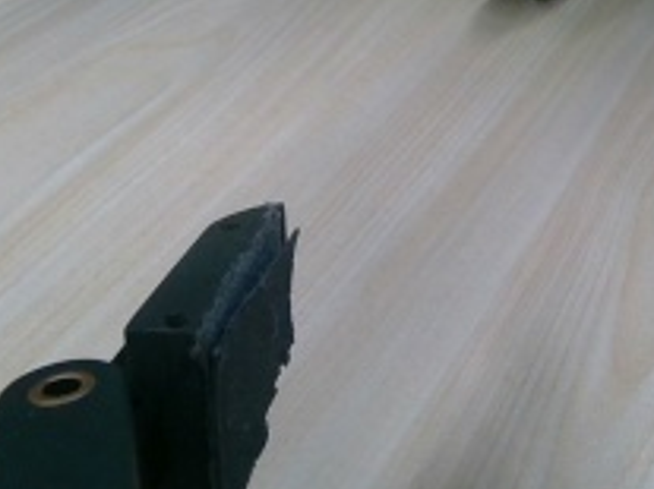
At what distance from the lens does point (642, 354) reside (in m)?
0.161

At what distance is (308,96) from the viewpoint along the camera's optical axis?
220mm

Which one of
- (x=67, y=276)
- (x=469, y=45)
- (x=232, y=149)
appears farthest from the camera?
(x=469, y=45)

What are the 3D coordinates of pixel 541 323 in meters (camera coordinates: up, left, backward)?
(-0.020, -0.054, -0.168)

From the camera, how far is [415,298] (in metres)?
0.175

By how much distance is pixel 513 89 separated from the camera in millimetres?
217

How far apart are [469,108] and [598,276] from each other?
70mm

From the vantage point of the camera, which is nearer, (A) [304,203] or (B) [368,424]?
(B) [368,424]

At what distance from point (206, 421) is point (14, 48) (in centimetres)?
20.8

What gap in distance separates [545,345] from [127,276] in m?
0.107

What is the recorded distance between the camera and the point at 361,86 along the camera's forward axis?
0.222m

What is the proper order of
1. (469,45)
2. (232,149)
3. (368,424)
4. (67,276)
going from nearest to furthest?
(368,424), (67,276), (232,149), (469,45)

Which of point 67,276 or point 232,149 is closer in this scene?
point 67,276

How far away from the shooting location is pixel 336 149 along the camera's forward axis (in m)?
0.206

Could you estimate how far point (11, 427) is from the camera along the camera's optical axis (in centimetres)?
6.6

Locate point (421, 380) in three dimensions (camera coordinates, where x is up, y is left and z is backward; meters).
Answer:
(-0.032, -0.023, -0.162)

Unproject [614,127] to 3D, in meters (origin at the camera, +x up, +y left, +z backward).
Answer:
(0.037, -0.091, -0.205)

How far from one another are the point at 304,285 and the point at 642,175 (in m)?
0.105

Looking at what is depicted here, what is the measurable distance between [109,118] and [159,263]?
5.9 centimetres

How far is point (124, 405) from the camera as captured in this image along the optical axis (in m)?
0.068

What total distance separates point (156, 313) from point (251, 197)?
12.5 cm

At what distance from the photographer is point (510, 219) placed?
0.187 meters

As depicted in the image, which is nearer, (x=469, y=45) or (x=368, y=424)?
(x=368, y=424)
